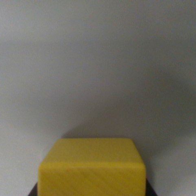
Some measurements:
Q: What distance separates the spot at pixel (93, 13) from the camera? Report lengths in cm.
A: 13.4 centimetres
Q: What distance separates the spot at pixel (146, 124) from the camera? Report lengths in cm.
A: 13.8 centimetres
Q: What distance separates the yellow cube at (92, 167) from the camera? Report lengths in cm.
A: 9.7 centimetres
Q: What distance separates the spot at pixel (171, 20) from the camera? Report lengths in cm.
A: 13.3 centimetres
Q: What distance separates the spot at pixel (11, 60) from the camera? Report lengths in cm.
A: 13.8 centimetres
